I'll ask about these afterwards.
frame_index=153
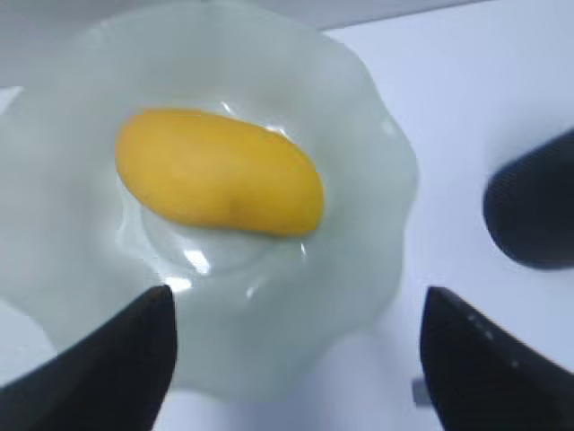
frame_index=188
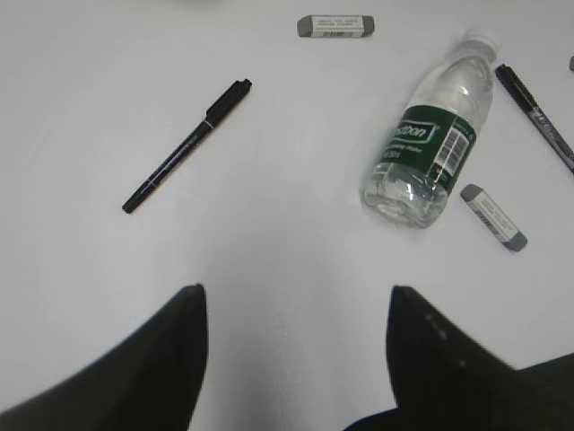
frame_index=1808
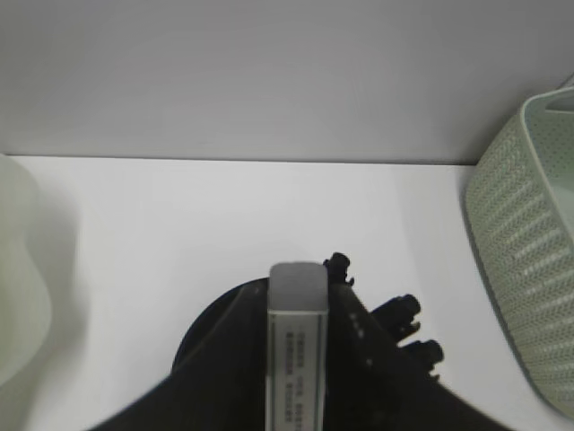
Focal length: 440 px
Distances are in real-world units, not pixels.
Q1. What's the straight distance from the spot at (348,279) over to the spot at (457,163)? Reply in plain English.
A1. I get 15.5 cm.

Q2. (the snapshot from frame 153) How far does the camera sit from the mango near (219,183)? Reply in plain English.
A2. I'd say 21.5 cm.

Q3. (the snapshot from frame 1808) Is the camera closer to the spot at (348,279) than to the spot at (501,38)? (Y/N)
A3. N

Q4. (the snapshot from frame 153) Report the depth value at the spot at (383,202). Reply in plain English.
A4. Looks like 23.6 cm.

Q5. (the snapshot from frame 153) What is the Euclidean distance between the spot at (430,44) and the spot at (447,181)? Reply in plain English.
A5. approx 9.9 cm

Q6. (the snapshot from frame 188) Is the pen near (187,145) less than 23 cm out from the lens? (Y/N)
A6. N

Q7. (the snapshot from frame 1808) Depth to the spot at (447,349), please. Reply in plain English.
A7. Around 28.9 cm.

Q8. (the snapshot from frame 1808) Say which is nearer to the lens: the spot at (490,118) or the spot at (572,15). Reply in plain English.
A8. The spot at (572,15) is closer.

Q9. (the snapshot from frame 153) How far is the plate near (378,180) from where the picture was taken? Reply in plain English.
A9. 23.9 cm.

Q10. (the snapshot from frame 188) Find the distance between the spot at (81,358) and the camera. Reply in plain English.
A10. It's roughly 31.0 cm from the lens.

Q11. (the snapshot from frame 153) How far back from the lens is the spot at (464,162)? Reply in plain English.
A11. Around 28.7 cm.

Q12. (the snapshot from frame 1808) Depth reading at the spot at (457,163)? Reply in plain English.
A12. The camera is 37.7 cm from the spot at (457,163).

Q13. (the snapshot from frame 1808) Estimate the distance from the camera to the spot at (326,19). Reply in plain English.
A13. The camera is 22.8 cm from the spot at (326,19).

